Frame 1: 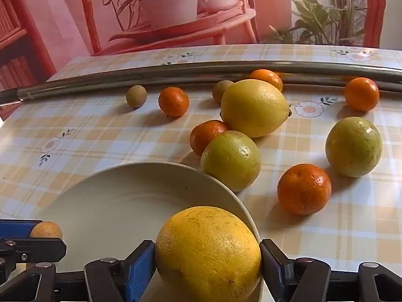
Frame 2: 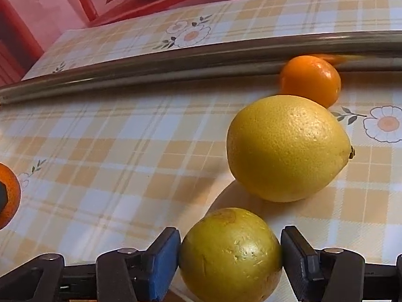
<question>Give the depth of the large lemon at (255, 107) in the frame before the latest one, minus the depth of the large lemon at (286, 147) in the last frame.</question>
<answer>9.0 centimetres</answer>
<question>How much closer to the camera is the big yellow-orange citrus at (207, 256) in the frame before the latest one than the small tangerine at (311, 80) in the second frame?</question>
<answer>9.6 centimetres</answer>
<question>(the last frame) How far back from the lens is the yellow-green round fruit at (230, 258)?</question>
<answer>11.9 centimetres</answer>
